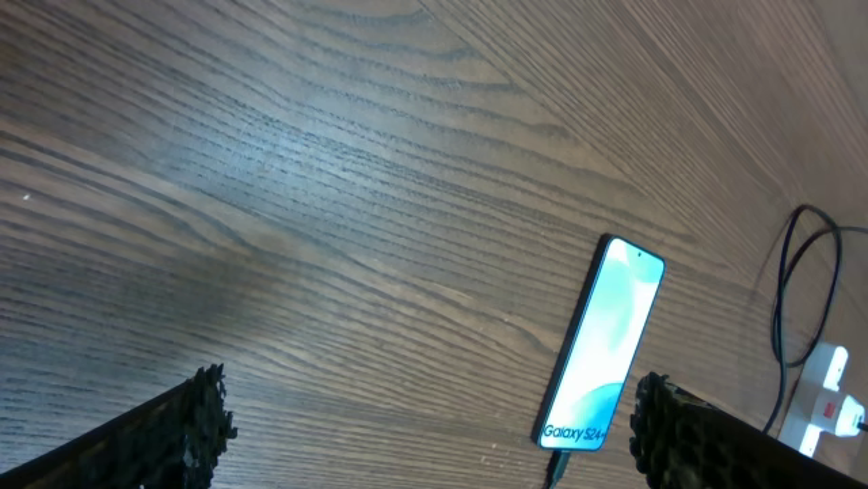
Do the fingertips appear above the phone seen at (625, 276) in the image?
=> No.
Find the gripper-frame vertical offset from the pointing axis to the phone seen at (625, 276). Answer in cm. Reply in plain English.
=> Move the gripper 8.6 cm down.
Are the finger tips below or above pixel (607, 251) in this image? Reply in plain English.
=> The finger tips appear below pixel (607, 251) in the image.
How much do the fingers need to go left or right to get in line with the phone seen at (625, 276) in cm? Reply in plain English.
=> Looks like 13.7 cm right.
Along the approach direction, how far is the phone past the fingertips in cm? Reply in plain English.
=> About 20.3 cm along the axis.
